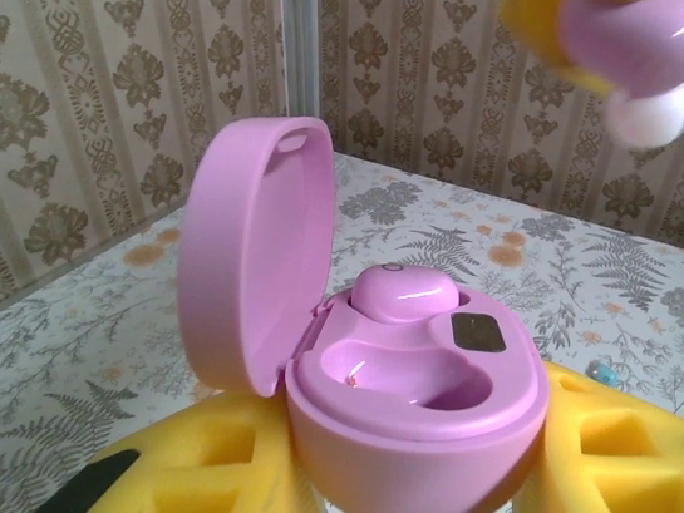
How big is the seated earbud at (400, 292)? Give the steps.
Physical size ~ 2.1 cm
Opposite edges: (350, 295), (458, 289)
Size in the image = sqrt((458 - 350)**2 + (295 - 289)**2) = 108 px
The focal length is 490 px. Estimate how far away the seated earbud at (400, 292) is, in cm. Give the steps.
Distance = focal length * physical size / size in the image = 490 * 2.1 / 108 = 9.5 cm
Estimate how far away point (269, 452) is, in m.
0.061
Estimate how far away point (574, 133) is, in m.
0.680
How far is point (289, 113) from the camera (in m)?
0.844
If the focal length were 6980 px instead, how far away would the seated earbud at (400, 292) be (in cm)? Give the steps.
Distance = focal length * physical size / size in the image = 6980 * 2.1 / 108 = 135.7 cm
